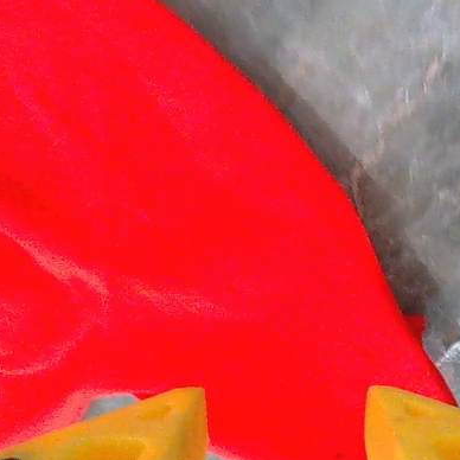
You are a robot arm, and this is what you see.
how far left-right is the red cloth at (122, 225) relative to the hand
Left by 7.4 cm.
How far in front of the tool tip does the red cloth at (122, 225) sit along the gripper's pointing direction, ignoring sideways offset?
Approx. 12.1 cm.
